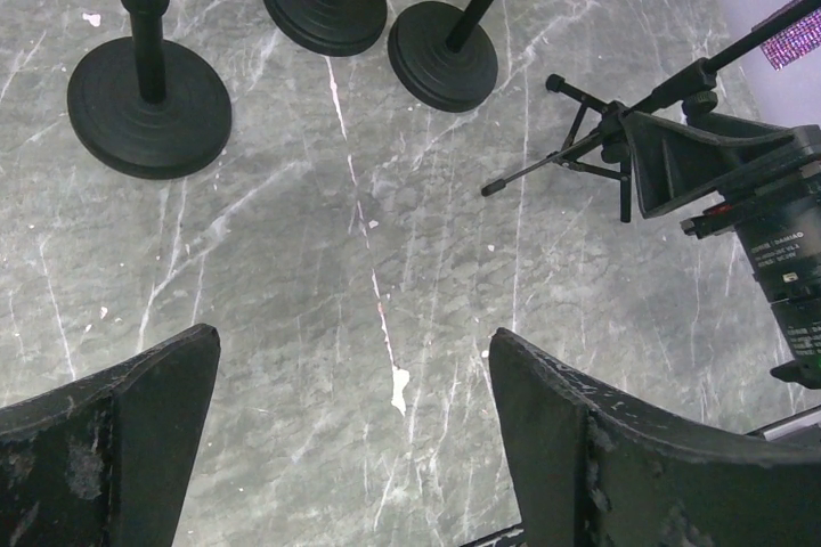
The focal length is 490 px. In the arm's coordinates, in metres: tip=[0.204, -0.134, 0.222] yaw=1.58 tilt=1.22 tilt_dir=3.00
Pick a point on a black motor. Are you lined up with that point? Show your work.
Black motor: pixel (803, 262)
Going straight down, the gripper lands at: (248, 385)
Error right in the image ≈ 0.290 m
Error up in the image ≈ 0.068 m
Image right, in the arm's axes = (cos(yaw), sin(yaw)) = (cos(1.58), sin(1.58)) = (-0.009, 1.000)
Image up, in the arm's axes = (-sin(yaw), cos(yaw)) = (-1.000, -0.009)
Move = error right × image right + error up × image up = 0.290 × (-0.009, 1.000) + 0.068 × (-1.000, -0.009) = (-0.071, 0.289) m
New position = tip + move = (0.204, -0.134) + (-0.071, 0.289) = (0.133, 0.155) m
Length of the move = √((-0.071)² + 0.289²) = 0.298 m
Lined up (within 0.02 m)? 0.298 ≥ 0.02, so no
